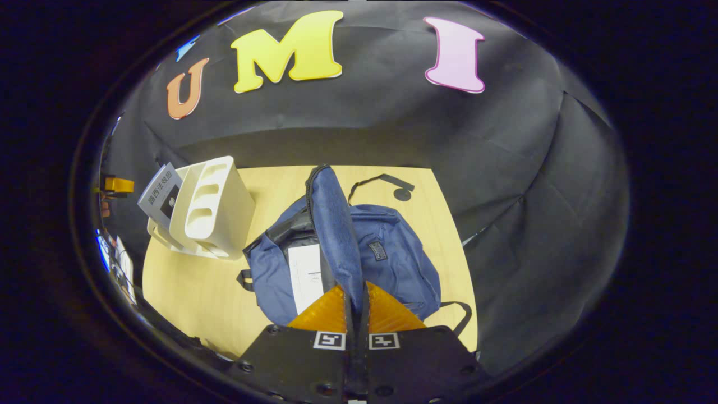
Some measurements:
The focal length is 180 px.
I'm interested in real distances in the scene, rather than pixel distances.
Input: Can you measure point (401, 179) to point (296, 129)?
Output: about 40.4 cm
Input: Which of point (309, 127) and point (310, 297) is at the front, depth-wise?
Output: point (310, 297)
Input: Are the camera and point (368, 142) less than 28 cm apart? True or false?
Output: false
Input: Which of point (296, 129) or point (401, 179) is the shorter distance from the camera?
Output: point (296, 129)
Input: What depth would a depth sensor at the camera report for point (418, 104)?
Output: about 39.8 cm
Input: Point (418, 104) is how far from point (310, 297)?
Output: about 61.8 cm
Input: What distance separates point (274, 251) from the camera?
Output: about 42.7 cm
